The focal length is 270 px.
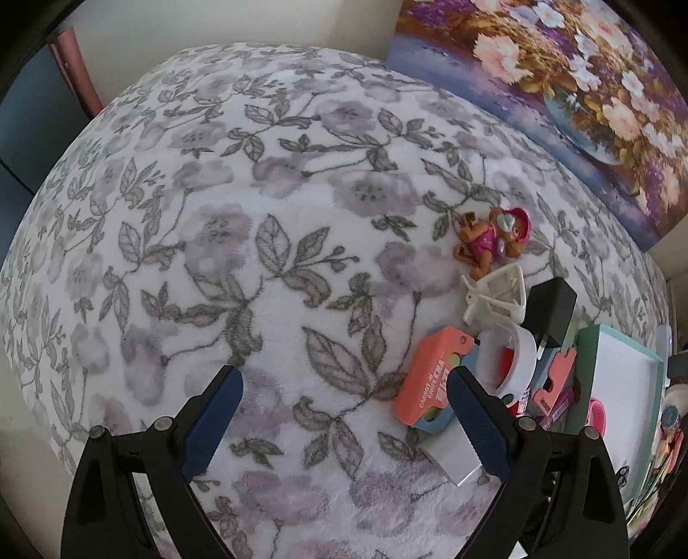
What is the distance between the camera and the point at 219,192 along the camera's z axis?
202mm

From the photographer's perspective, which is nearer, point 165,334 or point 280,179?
point 165,334

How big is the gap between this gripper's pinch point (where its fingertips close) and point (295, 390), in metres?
0.055

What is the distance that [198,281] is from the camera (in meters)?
0.180

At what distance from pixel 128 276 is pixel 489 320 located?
0.304 metres

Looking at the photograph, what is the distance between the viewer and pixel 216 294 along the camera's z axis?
0.179 metres

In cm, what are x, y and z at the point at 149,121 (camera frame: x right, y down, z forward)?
(-27.3, -24.7, 23.4)

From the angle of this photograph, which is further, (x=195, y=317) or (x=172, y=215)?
(x=172, y=215)

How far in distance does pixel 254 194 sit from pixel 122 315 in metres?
0.157

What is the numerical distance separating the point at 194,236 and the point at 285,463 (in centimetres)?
18.7

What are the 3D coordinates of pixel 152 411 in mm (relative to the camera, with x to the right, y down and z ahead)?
(-146, 89, 149)

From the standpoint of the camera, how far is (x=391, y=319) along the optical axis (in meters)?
0.184

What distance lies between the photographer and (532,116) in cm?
24.1

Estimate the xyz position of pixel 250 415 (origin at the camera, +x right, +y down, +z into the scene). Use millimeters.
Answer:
(-62, 81, 158)

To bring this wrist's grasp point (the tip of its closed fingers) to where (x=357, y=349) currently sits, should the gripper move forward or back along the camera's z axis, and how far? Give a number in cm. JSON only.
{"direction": "forward", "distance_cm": 4.6}

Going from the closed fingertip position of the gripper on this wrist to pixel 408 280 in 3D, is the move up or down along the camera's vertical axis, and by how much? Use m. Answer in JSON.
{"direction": "up", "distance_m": 0.046}

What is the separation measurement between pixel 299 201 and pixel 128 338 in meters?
0.184

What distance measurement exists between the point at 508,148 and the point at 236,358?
379mm

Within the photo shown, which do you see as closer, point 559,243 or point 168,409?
point 168,409

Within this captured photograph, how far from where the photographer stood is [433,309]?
0.618ft

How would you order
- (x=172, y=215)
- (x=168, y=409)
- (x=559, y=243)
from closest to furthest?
(x=168, y=409) → (x=172, y=215) → (x=559, y=243)

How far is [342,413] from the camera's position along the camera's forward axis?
16.4cm

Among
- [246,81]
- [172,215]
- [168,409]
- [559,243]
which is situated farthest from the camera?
[246,81]

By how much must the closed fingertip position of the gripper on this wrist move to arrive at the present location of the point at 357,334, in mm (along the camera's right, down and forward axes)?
(11, -8, 49)

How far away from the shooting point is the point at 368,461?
0.155 metres

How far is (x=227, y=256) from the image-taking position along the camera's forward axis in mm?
187

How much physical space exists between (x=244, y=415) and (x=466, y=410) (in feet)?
0.456
